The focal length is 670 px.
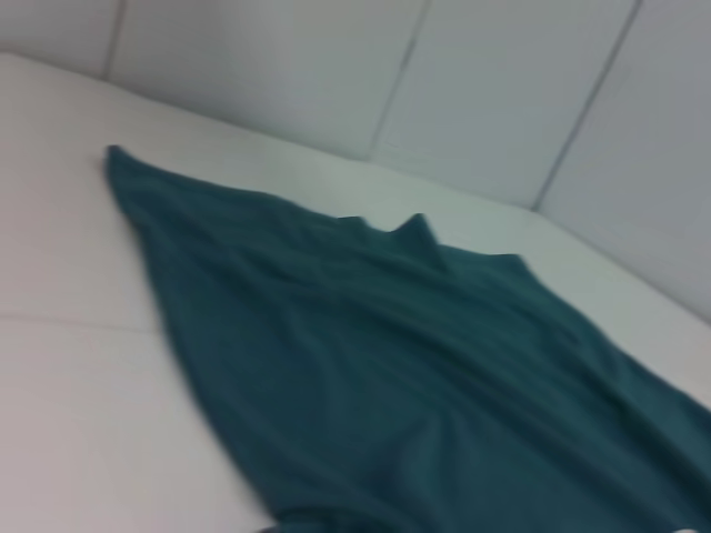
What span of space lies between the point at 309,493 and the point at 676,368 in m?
0.548

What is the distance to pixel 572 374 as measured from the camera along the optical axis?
0.551 metres

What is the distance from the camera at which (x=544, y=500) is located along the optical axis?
37.1cm

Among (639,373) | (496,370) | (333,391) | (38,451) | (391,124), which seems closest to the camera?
(38,451)

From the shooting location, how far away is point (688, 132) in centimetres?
103.9

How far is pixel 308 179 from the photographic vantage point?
2.731ft

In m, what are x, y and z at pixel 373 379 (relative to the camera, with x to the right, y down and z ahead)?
(0.016, 0.068, 0.424)

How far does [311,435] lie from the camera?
1.092 ft

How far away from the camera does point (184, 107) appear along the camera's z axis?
3.017 feet

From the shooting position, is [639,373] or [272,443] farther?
[639,373]

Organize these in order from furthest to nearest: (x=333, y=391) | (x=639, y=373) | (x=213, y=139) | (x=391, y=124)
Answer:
(x=391, y=124) → (x=213, y=139) → (x=639, y=373) → (x=333, y=391)

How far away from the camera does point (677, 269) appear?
102.9 centimetres

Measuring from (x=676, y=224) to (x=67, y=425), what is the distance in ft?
3.213

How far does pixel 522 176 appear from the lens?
120.7 cm

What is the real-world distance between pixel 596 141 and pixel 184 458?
1050mm

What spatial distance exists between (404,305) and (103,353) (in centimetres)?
26.7

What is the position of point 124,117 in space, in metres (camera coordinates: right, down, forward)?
(-0.249, -0.172, 0.761)

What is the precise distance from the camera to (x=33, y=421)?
0.935ft

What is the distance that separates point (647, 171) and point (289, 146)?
22.56 inches

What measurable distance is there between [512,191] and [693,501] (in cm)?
84.2

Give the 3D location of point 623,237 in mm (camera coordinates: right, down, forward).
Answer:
(448, -56, 1109)

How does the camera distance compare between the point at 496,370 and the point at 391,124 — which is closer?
the point at 496,370
